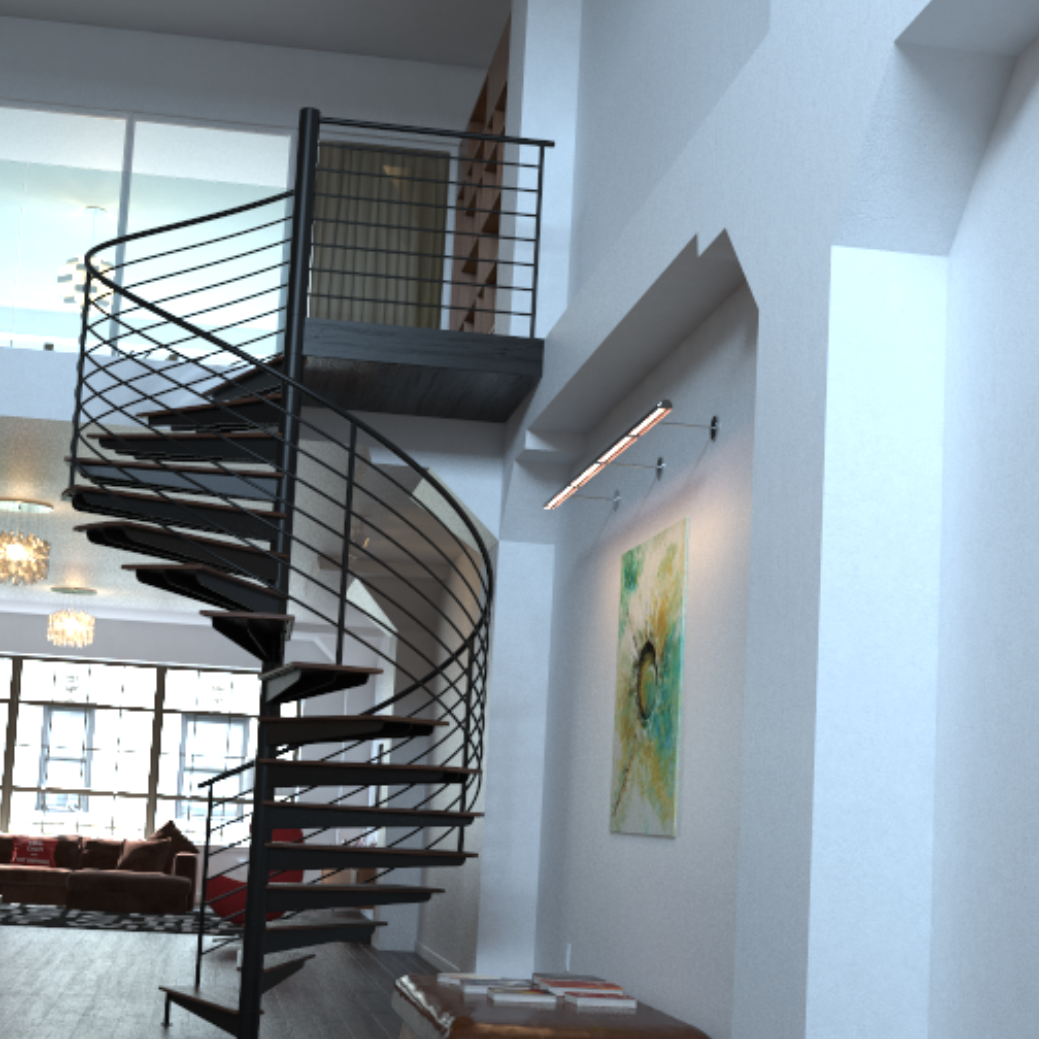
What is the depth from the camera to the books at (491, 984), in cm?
681.8
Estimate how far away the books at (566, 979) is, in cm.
721.8
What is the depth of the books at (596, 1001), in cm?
657.5
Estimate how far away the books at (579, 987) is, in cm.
690.1
